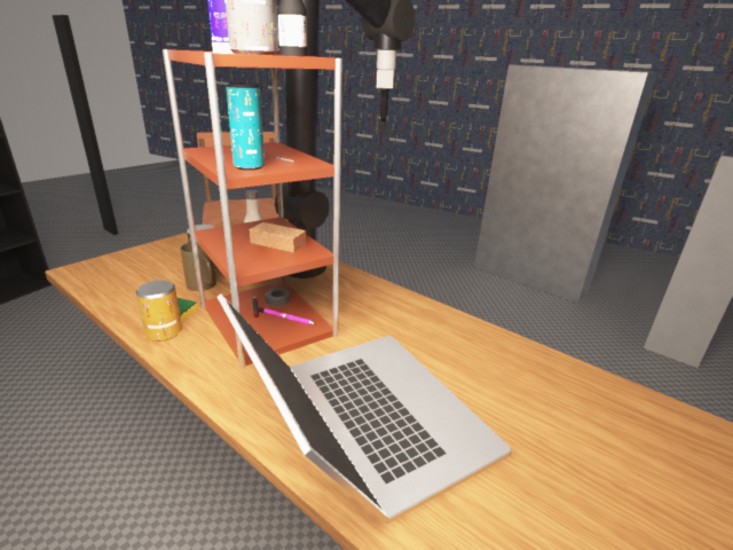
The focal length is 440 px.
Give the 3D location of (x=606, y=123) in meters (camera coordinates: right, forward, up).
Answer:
(1.213, 2.201, 0.767)

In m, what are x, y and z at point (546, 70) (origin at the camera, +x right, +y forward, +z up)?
(0.952, 2.297, 1.079)

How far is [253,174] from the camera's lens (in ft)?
2.352

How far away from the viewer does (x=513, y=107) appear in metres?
2.465

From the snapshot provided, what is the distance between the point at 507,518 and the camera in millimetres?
592

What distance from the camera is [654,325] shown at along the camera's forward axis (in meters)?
2.138

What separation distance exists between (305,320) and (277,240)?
0.640ft

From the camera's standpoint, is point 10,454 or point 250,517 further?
point 10,454

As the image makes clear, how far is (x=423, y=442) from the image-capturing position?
68.5 centimetres

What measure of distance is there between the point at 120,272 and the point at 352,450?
2.853ft

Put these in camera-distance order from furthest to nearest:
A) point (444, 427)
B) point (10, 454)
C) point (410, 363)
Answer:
point (10, 454) → point (410, 363) → point (444, 427)

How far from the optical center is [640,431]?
744mm

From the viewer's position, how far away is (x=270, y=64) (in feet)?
2.150

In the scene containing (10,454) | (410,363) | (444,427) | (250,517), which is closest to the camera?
(444,427)

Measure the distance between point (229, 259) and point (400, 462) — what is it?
426 millimetres

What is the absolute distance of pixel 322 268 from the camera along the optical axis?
1213mm

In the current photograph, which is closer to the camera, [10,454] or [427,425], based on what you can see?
[427,425]

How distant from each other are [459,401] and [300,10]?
699 mm

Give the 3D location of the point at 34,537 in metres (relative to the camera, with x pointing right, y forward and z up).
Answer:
(-0.946, 1.242, -0.750)

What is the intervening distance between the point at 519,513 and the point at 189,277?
2.885 feet

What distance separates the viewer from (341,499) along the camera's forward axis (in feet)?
1.992

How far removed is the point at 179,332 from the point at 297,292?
0.302 metres
